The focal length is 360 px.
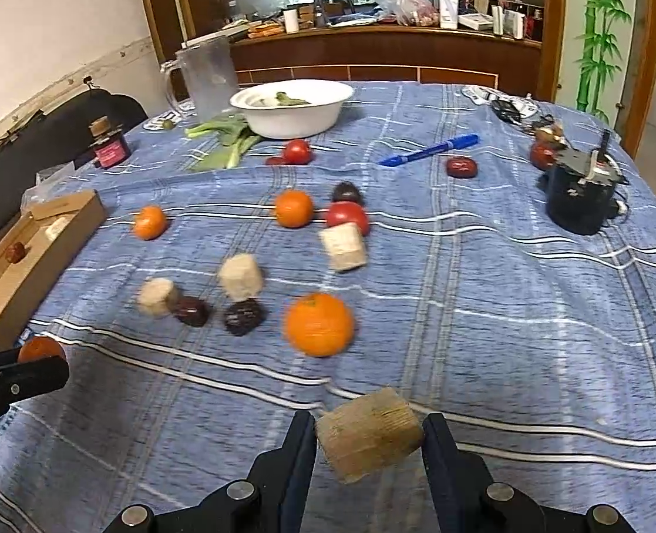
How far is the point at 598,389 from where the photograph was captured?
0.15m

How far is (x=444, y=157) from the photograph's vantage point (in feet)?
1.16

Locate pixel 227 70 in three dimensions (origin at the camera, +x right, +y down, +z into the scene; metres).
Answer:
(-0.156, -0.302, 0.477)

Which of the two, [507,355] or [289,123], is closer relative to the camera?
[507,355]

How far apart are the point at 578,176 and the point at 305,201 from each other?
0.696ft

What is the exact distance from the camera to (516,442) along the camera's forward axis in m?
0.14

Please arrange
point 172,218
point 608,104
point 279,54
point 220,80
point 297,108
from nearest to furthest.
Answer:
point 172,218 → point 297,108 → point 220,80 → point 608,104 → point 279,54

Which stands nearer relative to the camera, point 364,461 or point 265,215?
point 364,461

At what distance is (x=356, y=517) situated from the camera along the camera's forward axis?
12.8 cm

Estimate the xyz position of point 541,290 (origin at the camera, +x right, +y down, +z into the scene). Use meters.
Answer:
(0.133, 0.011, 0.198)

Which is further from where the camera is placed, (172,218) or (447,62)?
(447,62)

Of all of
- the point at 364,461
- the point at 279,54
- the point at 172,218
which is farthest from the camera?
the point at 279,54

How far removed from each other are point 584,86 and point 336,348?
105.0 centimetres

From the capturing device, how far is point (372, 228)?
27.5 cm

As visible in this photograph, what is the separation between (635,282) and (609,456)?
0.14 metres

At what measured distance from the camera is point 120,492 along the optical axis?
0.15 metres

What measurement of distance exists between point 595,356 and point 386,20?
1016mm

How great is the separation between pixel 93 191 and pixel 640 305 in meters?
0.54

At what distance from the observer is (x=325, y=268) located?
0.25 m

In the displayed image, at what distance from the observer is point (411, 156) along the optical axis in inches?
13.77

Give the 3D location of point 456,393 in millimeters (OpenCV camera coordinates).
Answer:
(65, 63, 166)

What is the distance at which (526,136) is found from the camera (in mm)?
386

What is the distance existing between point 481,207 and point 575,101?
0.87 metres
